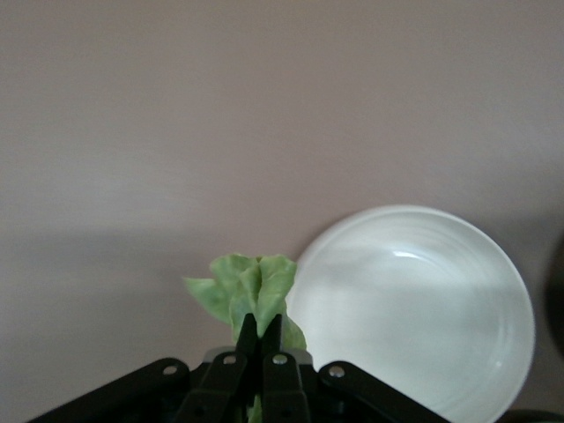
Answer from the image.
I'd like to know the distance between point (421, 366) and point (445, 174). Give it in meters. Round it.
A straight line from point (421, 366) to point (445, 174) would be 0.16 meters long.
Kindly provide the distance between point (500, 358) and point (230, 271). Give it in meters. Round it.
Measured point to point, point (500, 358) and point (230, 271) are 0.25 meters apart.
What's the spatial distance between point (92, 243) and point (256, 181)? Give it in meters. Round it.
The actual distance between point (92, 243) and point (256, 181) is close to 0.16 meters.
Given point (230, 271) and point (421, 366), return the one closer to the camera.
Comparing point (230, 271) and point (421, 366), the smaller distance from the camera belongs to point (230, 271).
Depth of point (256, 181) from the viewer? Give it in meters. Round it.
In camera coordinates, point (256, 181) has a depth of 0.30 meters.
